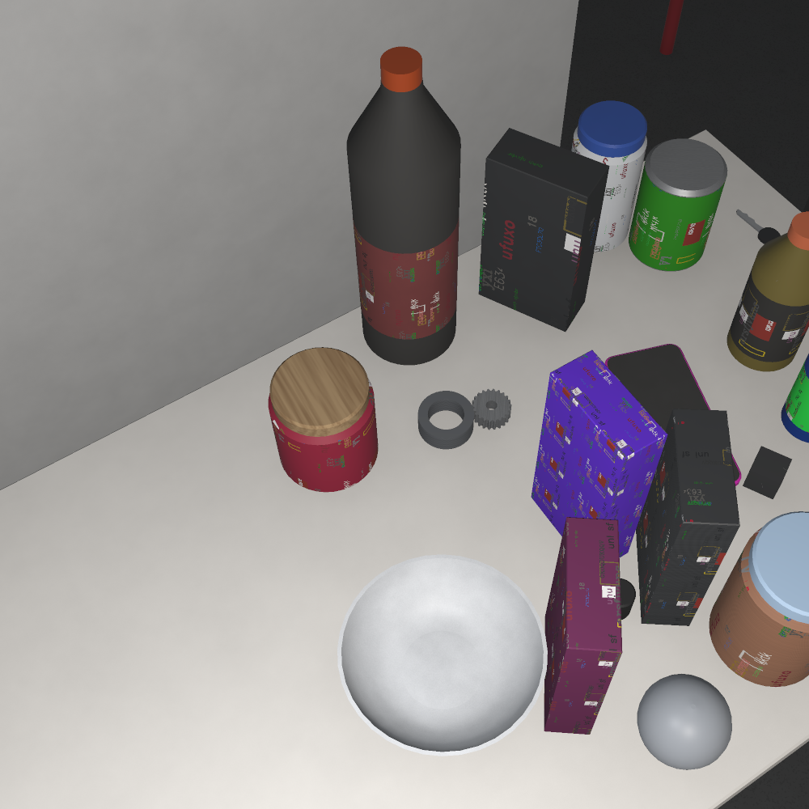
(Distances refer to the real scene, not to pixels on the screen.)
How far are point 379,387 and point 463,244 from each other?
1.843ft

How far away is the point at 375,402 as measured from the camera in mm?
993

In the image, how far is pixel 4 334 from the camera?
45.58 inches

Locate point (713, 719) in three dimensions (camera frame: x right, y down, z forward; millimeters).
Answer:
(215, 219, 766)

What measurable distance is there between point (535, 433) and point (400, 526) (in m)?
0.150

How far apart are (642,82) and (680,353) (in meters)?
1.488

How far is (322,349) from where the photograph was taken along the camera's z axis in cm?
89.9

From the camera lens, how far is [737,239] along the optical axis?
1.090m

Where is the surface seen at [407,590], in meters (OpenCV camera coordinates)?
(0.002, 0.147, 0.868)

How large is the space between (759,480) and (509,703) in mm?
288

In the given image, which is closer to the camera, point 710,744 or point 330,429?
point 710,744

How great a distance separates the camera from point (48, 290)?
3.765 ft

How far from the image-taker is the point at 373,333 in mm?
998

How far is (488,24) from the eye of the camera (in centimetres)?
122.8

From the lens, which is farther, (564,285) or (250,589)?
(564,285)

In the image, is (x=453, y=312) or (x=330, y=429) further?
(x=453, y=312)

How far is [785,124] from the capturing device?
224.9cm

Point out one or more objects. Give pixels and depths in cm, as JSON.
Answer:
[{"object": "jar", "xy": [624, 154], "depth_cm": 97.4}, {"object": "box", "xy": [582, 624], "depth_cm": 69.1}]
